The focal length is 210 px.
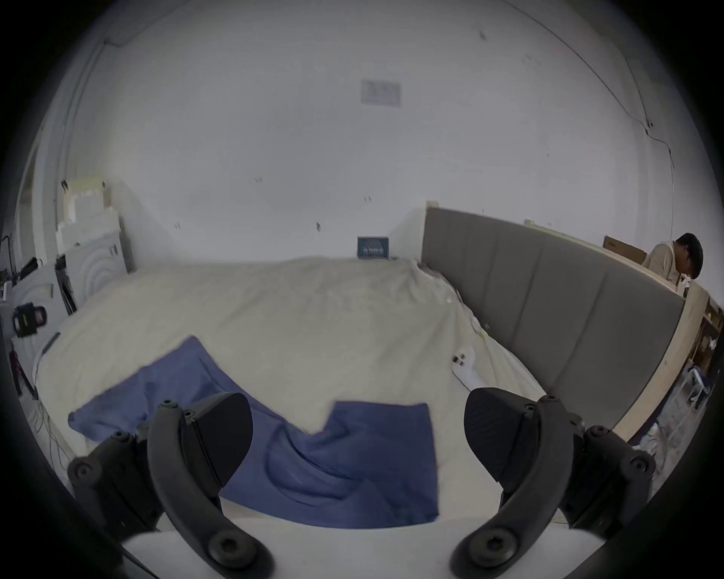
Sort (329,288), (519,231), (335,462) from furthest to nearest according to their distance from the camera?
1. (329,288)
2. (519,231)
3. (335,462)

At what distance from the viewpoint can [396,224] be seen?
118.3 centimetres

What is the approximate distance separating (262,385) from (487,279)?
0.627m

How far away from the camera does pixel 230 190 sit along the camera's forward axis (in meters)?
1.006

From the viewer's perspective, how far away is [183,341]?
0.451m

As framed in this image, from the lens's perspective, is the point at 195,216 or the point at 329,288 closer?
the point at 329,288

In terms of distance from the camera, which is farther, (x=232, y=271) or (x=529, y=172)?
(x=529, y=172)

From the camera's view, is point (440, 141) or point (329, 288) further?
point (440, 141)

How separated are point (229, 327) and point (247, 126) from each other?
1106 mm

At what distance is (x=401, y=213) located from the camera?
1.156 meters

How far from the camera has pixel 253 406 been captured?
32.6 centimetres

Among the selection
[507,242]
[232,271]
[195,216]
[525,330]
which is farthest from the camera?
[195,216]

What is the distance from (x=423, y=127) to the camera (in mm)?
949

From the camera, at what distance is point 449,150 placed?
1.012 meters

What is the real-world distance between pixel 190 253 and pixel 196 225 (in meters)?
0.197

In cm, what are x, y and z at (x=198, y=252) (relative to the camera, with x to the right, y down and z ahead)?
(-107.7, -24.9, 112.8)

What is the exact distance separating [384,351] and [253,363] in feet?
0.992

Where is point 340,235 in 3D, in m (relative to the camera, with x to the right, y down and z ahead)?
(-0.122, -0.311, 1.185)

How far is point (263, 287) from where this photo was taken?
31.14 inches

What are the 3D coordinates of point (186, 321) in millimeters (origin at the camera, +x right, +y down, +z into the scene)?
(-563, 101, 534)

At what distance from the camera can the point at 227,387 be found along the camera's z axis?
351 millimetres

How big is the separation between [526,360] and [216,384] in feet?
2.214

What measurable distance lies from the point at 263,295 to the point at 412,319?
52.1cm
